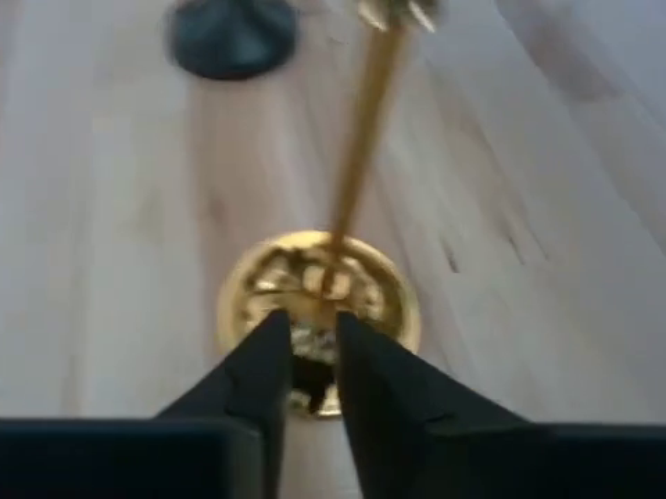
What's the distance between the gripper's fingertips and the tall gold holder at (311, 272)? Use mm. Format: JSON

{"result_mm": 53}

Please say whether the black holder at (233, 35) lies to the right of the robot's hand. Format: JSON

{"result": false}

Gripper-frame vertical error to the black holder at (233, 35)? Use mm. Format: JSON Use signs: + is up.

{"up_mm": 77}

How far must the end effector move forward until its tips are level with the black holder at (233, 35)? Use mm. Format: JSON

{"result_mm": 141}

